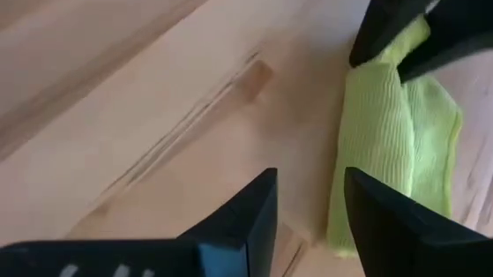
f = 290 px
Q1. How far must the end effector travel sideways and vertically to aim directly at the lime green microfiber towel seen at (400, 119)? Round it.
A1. 5 cm to the right / 1 cm up

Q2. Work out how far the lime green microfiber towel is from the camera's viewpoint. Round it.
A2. ~15 cm

